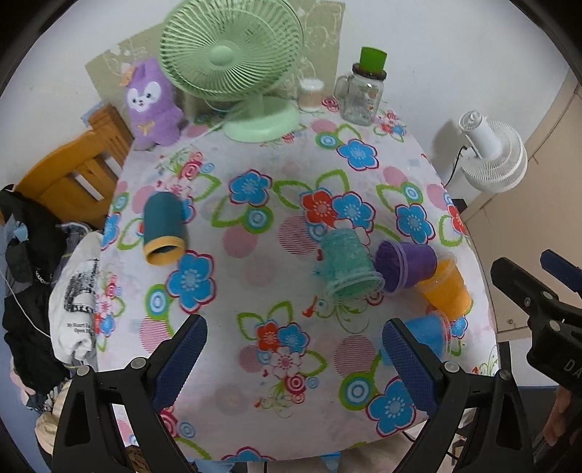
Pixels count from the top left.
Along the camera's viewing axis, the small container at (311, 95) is 40.9 centimetres out.
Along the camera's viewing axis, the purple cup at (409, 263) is 24.3 centimetres out.
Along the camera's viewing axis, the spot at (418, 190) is 37.3 centimetres out.
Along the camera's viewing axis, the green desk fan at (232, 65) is 21.7 centimetres out.
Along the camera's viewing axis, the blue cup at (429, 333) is 21.8 centimetres out.
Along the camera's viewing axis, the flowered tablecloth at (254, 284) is 30.7 centimetres out.
